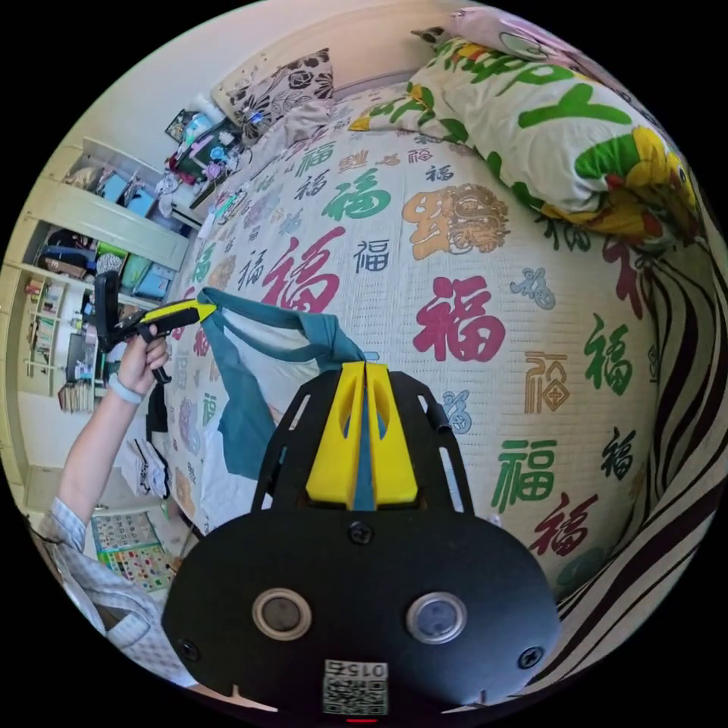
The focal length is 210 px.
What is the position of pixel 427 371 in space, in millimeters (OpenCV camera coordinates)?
(88, 0, 297)

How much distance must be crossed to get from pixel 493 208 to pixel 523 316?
0.21m

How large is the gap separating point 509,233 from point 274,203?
67.3 centimetres

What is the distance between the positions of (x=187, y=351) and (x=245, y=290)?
0.39 metres

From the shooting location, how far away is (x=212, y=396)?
0.51 metres

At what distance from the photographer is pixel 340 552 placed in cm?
4.1

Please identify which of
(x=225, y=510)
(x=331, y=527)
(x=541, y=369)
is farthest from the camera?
(x=225, y=510)

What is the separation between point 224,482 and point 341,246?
645 mm

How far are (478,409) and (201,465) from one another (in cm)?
76.2

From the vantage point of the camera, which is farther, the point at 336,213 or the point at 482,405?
the point at 336,213

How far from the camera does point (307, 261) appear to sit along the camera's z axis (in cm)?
41.1

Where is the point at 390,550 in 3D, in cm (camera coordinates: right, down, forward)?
(0.6, 4.4, 4.1)

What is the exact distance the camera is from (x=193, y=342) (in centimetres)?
60.8

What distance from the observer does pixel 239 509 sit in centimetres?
43.0

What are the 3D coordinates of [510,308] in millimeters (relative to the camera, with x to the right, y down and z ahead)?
(210, -91, 260)

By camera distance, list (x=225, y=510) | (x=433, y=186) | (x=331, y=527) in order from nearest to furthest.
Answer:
(x=331, y=527) < (x=433, y=186) < (x=225, y=510)

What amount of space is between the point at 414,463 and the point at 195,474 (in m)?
0.82

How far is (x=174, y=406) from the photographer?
646 mm

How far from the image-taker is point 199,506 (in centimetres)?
53.0

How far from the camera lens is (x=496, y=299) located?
269 millimetres

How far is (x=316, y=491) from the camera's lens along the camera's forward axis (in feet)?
0.20

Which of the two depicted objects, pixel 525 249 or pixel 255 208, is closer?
pixel 525 249

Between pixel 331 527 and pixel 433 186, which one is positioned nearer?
pixel 331 527
